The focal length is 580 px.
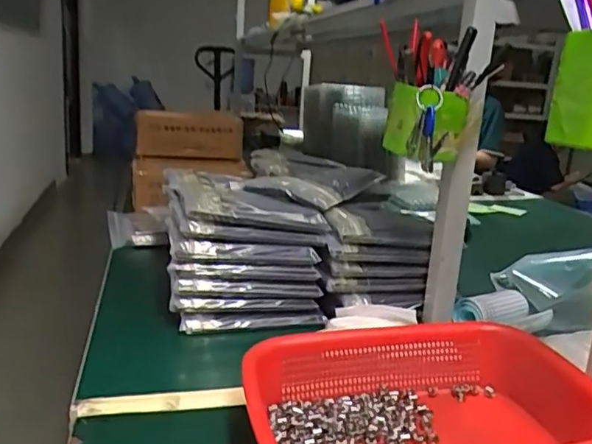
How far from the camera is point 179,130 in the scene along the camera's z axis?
156.1 centimetres

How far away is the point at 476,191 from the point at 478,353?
1317 mm

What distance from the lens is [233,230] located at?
0.743 metres

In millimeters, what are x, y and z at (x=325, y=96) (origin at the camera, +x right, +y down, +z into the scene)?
(117, -492, 2261)

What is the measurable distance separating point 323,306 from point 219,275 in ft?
0.471

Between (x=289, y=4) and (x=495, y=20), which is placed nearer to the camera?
(x=495, y=20)

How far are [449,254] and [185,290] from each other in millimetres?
347

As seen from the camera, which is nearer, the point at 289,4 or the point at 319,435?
the point at 319,435

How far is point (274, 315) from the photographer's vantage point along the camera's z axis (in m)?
0.756

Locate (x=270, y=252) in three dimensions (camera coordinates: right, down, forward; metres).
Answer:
(-0.033, 0.041, 0.755)

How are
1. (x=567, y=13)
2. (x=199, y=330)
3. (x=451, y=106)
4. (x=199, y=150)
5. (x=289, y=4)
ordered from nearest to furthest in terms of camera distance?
(x=567, y=13) → (x=451, y=106) → (x=199, y=330) → (x=199, y=150) → (x=289, y=4)

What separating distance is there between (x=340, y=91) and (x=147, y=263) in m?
1.294

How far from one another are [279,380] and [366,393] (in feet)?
0.287

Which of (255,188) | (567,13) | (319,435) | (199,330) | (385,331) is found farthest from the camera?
(255,188)

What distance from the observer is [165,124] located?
1548 mm

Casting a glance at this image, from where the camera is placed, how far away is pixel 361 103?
2.179 meters

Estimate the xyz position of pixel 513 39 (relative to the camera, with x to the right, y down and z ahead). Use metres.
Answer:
(0.272, -0.228, 0.713)

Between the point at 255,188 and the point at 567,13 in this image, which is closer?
the point at 567,13

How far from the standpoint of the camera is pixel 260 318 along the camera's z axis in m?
0.752

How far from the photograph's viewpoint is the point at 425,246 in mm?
778

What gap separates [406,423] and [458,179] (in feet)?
1.078

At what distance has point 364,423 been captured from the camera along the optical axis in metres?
0.513

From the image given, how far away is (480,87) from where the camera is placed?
2.229ft
